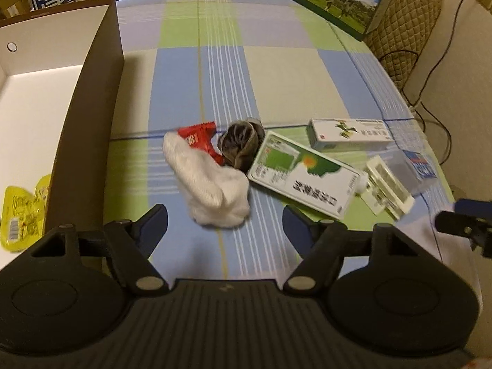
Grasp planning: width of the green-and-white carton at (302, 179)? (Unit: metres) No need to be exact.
0.06
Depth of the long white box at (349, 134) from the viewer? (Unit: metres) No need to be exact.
0.31
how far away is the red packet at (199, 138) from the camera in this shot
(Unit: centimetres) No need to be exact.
29
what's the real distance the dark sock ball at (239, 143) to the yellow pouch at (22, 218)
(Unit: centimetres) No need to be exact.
26
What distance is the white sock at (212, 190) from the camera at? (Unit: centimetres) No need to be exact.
20
